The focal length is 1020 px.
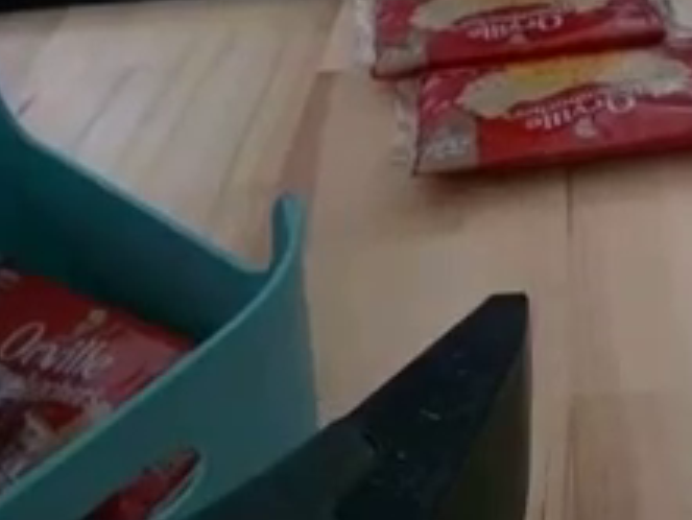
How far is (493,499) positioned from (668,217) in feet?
1.213

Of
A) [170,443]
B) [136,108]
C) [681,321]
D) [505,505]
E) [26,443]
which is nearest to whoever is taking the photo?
[505,505]

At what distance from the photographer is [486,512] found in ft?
0.262

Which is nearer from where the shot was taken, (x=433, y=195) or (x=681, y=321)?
(x=681, y=321)

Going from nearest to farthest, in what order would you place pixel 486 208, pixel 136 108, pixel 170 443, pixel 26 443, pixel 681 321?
pixel 170 443 < pixel 26 443 < pixel 681 321 < pixel 486 208 < pixel 136 108

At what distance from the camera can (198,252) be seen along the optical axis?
1.146 ft

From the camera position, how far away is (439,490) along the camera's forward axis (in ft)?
0.217

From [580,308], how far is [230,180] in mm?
199

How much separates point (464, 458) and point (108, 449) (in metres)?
0.174

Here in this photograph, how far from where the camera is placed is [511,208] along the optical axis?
1.486ft

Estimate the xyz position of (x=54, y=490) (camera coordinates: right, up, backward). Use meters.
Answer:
(-0.057, -0.046, -0.230)

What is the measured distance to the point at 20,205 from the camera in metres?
0.441

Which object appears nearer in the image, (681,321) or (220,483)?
(220,483)

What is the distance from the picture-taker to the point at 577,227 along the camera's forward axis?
1.422 feet

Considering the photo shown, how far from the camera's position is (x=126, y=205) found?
381 millimetres

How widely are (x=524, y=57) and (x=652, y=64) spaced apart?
0.068 meters

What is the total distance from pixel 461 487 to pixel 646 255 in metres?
0.361

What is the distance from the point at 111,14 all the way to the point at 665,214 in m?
0.421

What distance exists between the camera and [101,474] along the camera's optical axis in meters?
0.236

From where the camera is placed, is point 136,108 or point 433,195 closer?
point 433,195

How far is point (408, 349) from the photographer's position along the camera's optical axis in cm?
40.0

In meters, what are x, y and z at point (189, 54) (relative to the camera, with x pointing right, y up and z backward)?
(-0.090, 0.124, -0.635)

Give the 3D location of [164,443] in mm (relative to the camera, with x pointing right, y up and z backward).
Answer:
(-39, -41, -247)
